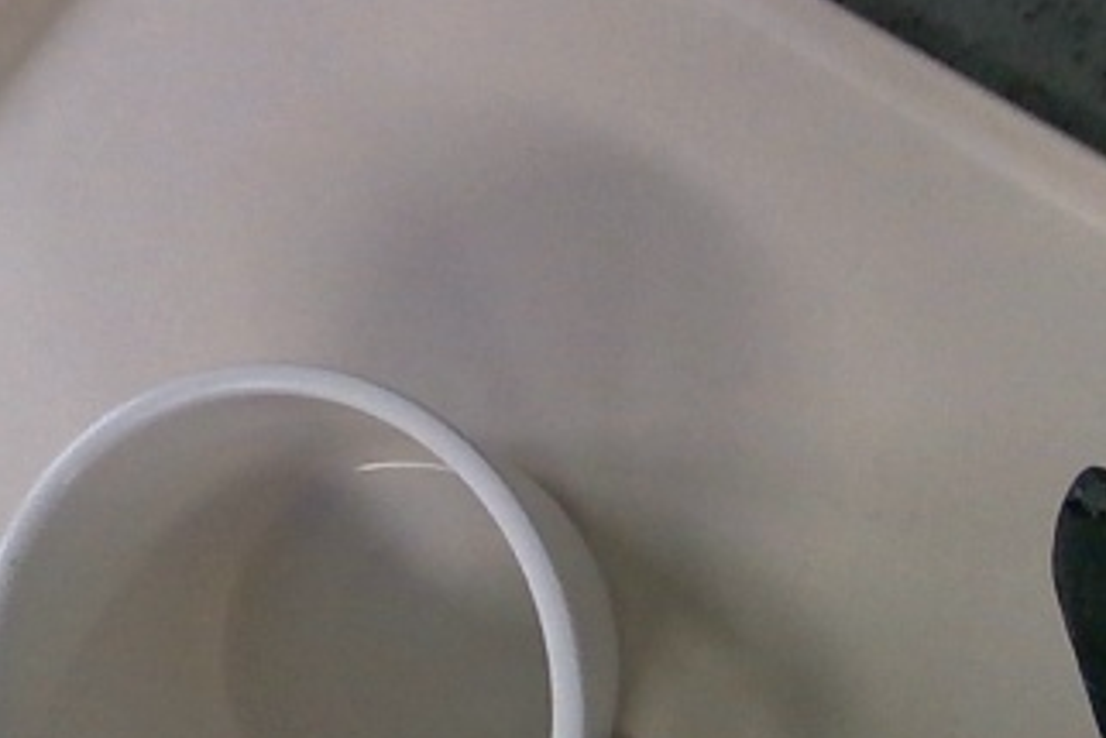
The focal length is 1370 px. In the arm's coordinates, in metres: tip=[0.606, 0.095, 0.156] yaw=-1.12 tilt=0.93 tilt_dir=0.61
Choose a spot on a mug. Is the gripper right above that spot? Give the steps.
Mug: pixel (290, 653)
Where the gripper would land: (571, 622)
Gap right in the picture ≈ -0.062 m
Gap up in the picture ≈ 0.001 m
Picture right, in the arm's axes = (cos(yaw), sin(yaw)) = (cos(-1.12), sin(-1.12)) = (0.436, -0.900)
Picture up, in the arm's axes = (-sin(yaw), cos(yaw)) = (0.900, 0.436)
Move = gap right × picture right + gap up × picture up = -0.062 × (0.436, -0.900) + 0.001 × (0.900, 0.436) = (-0.026, 0.056) m
Target = tip + move = (0.606, 0.095) + (-0.026, 0.056) = (0.580, 0.151) m
Length of the move = √((-0.026)² + 0.056²) = 0.062 m
Lined up (within 0.02 m)? 0.062 ≥ 0.02, so no
